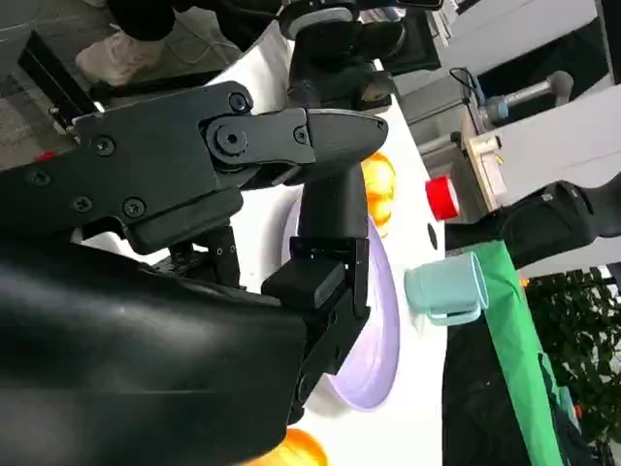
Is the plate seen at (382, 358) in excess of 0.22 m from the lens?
yes
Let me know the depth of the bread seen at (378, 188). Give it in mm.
423
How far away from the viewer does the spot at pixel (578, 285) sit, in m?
3.389
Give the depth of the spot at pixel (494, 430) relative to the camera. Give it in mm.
748
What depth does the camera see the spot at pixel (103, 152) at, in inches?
2.6
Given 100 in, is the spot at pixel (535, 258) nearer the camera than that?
yes
